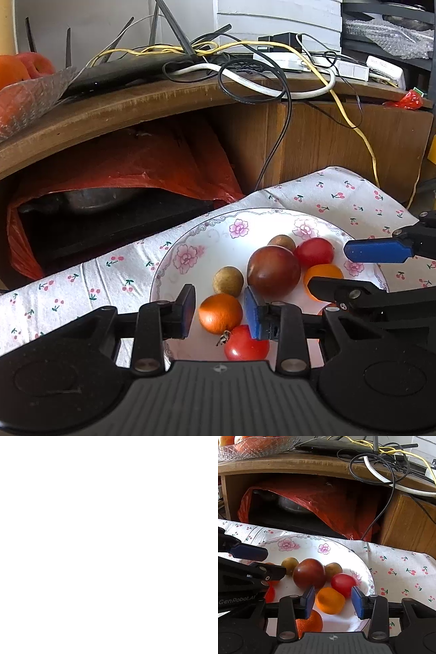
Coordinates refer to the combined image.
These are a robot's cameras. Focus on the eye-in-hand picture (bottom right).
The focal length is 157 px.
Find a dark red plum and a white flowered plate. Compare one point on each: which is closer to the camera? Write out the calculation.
Dark red plum: pixel (309, 576), depth: about 17.7 cm
White flowered plate: pixel (312, 542), depth: about 24.2 cm
Compare the depths: 17.7 < 24.2
Closer: dark red plum
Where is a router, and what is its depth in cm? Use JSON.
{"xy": [375, 451], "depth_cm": 31.6}
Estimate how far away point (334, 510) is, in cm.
34.2
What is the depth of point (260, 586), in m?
0.10
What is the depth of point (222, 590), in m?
0.07
